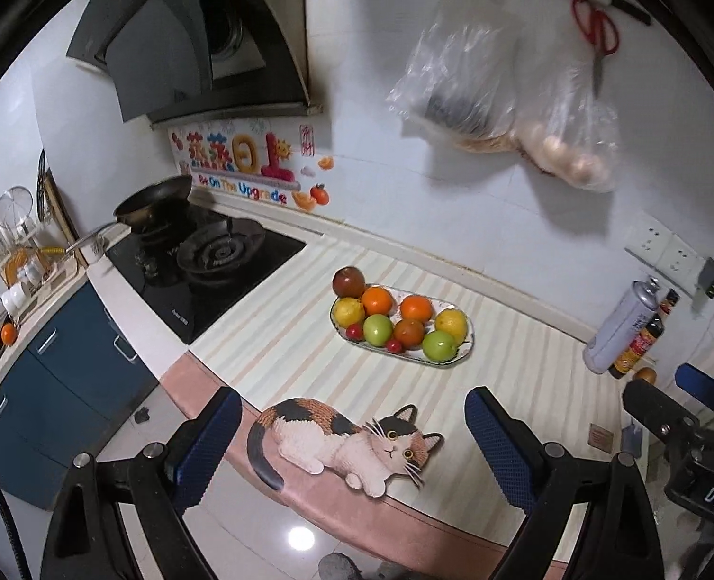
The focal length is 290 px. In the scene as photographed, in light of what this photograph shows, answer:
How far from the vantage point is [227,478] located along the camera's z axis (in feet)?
3.111

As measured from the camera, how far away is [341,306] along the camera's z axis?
52.3 cm

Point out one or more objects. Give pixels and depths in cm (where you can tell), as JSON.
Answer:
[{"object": "gas stove", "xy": [208, 264], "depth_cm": 67.0}, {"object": "cat-shaped mat", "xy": [345, 441], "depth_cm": 40.0}, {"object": "dark red apple", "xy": [348, 281], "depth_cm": 54.7}, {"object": "oval white plate", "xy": [466, 351], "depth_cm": 49.0}, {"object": "pan", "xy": [156, 200]}]

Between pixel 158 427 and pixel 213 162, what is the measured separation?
1.232 metres

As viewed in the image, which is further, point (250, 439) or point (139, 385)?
point (139, 385)

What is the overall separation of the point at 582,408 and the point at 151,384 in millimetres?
1727

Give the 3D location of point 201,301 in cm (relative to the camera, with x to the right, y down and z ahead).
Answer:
(-36.1, 2.3, 60.8)

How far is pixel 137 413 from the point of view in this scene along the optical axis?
109.1 cm

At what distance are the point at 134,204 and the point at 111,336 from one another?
56.0cm

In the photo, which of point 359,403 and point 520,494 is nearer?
point 520,494

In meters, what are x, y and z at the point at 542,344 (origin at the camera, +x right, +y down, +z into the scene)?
(0.402, 0.112, 0.528)

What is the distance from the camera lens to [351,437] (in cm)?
40.6

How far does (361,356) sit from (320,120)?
525 mm

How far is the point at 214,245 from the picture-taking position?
729 mm

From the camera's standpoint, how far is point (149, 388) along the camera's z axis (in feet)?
3.858

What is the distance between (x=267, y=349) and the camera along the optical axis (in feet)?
1.715

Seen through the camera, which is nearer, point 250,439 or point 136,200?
point 250,439

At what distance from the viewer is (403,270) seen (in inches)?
27.22
